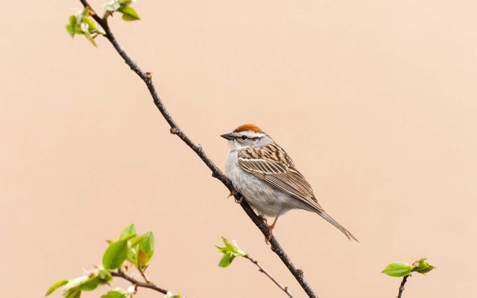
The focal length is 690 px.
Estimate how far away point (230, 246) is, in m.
0.332
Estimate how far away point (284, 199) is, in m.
0.489
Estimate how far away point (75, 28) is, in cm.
28.9
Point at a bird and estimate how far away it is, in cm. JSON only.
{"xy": [269, 177], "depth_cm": 49.7}
